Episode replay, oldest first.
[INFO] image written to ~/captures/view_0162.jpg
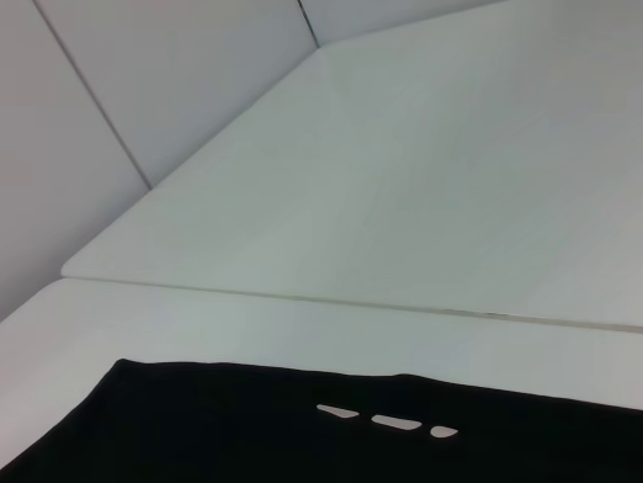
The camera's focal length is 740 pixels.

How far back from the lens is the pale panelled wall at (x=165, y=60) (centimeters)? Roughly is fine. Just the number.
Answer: 104
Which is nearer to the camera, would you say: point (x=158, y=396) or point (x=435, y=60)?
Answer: point (x=158, y=396)
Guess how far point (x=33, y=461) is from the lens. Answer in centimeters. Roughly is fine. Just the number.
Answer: 54
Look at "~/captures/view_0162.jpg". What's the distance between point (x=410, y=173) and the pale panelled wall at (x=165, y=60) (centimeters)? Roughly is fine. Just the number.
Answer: 48
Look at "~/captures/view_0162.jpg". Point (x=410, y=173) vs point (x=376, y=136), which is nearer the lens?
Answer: point (x=410, y=173)
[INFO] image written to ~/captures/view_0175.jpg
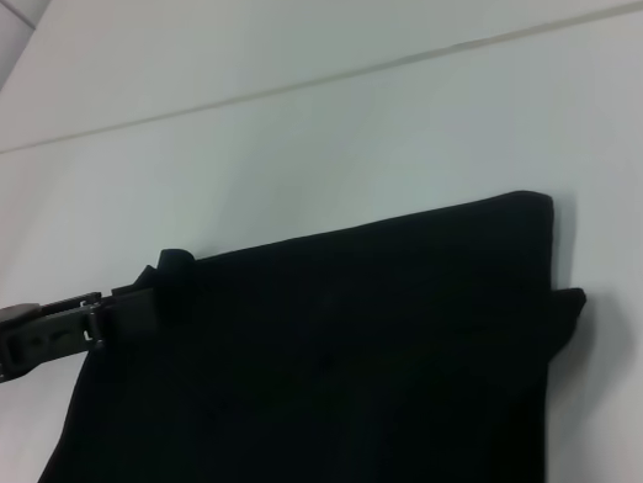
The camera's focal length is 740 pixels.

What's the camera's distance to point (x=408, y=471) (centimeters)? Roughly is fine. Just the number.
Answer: 27
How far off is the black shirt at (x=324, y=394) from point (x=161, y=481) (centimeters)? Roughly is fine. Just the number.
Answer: 9
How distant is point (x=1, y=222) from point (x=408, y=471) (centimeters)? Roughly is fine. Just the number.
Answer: 50
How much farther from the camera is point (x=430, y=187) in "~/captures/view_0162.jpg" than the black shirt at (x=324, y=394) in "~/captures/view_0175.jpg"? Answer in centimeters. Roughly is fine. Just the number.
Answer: 35
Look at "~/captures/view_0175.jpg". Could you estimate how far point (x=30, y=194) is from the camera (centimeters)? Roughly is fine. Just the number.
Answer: 65
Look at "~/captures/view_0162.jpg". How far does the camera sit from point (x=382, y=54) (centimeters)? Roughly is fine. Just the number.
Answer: 107
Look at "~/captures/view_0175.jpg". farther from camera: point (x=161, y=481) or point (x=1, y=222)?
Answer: point (x=1, y=222)
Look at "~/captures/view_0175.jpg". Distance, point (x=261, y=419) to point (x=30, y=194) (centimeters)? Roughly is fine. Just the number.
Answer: 40
